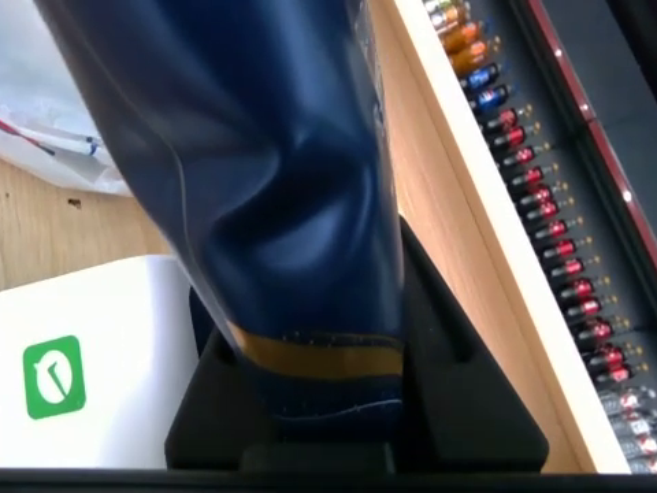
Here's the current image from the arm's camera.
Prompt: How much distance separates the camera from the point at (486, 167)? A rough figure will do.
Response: It's about 0.32m away.

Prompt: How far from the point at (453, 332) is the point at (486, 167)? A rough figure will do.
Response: Roughly 0.26m in a straight line.

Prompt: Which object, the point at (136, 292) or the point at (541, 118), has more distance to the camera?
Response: The point at (541, 118) is farther.

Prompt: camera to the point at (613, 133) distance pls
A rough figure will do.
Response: That's 1.90m.

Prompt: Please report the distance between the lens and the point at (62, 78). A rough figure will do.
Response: 0.15m or so.

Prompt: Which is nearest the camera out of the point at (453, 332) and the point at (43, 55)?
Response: The point at (453, 332) is closest.

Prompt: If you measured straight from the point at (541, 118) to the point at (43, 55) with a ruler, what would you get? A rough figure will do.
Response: That's roughly 2.12m.

